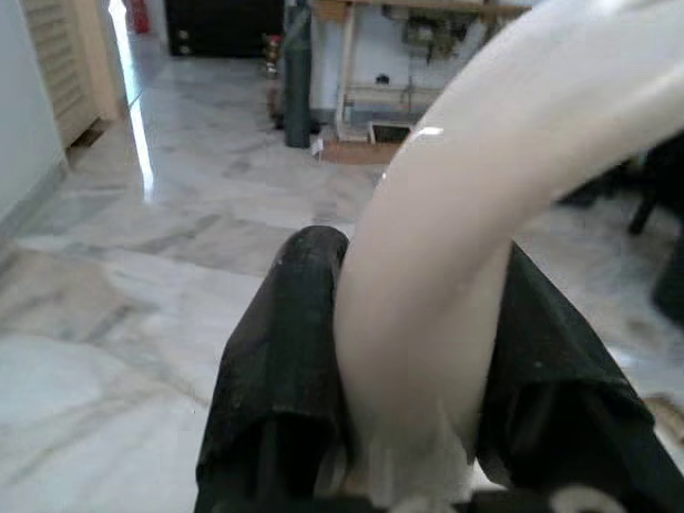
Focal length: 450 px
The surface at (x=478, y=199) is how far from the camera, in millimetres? Roughly 65 mm
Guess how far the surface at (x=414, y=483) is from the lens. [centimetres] Roughly 6.4 cm
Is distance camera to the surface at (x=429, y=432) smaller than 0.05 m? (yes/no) No
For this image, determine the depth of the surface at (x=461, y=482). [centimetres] Roughly 6.6 cm
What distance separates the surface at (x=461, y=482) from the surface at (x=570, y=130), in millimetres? Roughly 52 mm
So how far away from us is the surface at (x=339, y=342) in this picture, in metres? Roughly 0.061 m
